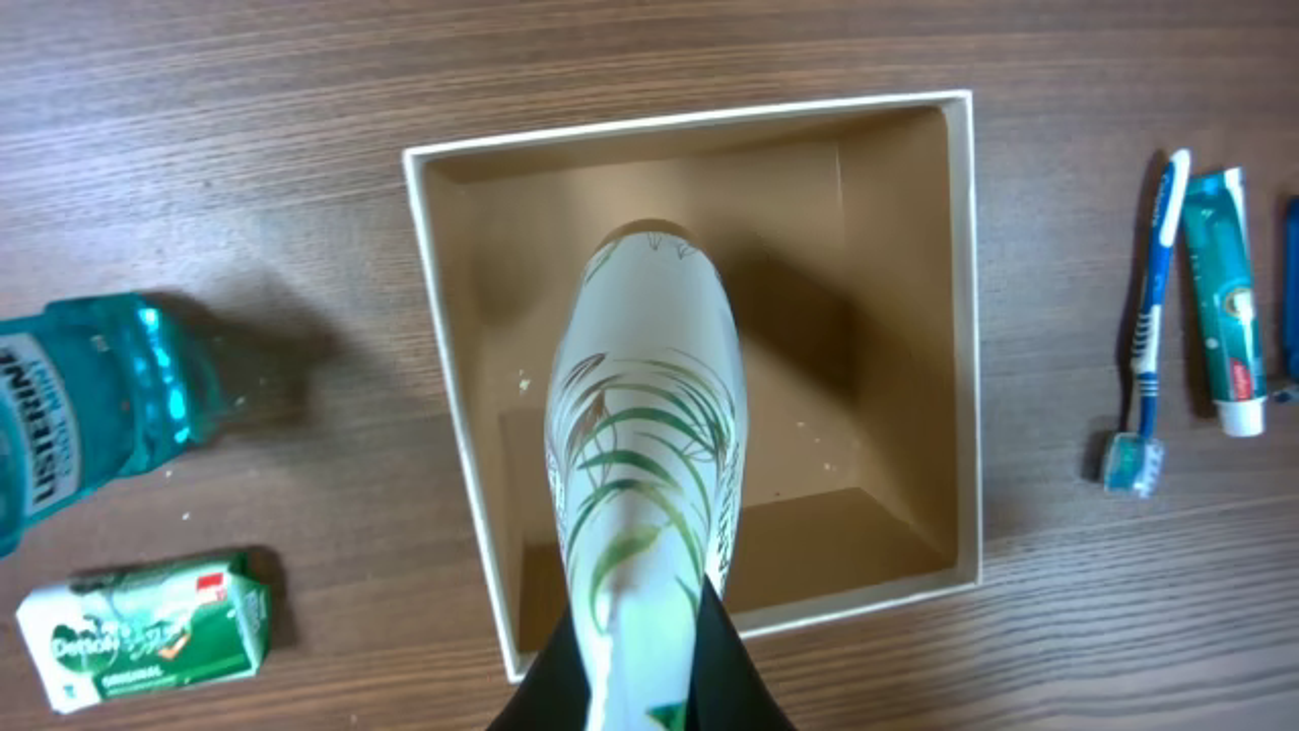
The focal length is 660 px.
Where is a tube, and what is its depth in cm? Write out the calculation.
Position in the image: (1214, 191)
Opposite edges: (1210, 175), (1239, 435)
Size in pixels = √((1239 - 1210)² + (435 - 175)²) = 262 px
Real size ≈ 14.1 cm
Distance = focal length · real size / size in pixels = 660 · 14.1 / 262 = 35.5 cm
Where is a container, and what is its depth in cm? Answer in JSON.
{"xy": [814, 189], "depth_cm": 31.9}
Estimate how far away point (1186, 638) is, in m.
0.404
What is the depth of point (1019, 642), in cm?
38.9
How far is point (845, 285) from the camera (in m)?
0.330
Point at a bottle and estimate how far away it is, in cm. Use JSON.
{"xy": [110, 386], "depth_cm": 24.6}
